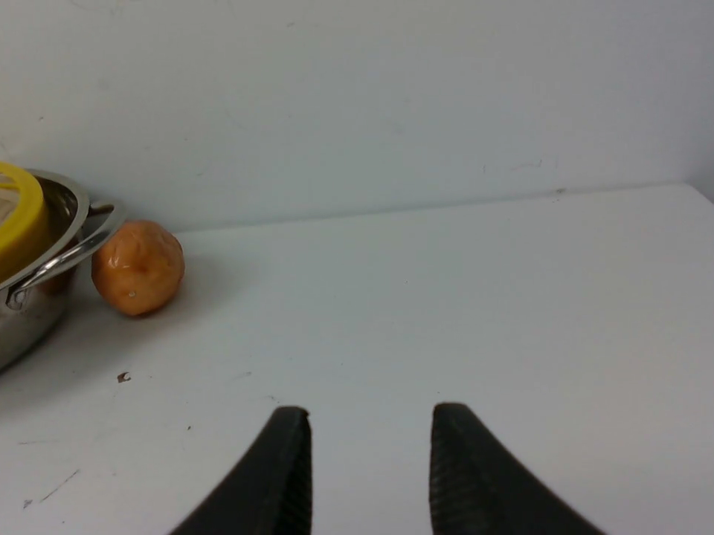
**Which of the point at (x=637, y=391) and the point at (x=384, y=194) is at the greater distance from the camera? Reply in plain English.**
I'd go with the point at (x=384, y=194).

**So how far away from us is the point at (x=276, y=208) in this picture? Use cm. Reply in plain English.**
It's 58.8 cm away.

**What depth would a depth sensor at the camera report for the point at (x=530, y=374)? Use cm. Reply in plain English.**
Estimated at 38.7 cm.

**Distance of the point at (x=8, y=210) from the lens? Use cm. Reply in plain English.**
That's 43.9 cm.

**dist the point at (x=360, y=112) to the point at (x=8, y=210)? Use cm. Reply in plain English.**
26.6 cm or so.

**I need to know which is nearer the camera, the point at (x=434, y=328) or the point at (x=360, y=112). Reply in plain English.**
The point at (x=434, y=328) is nearer.

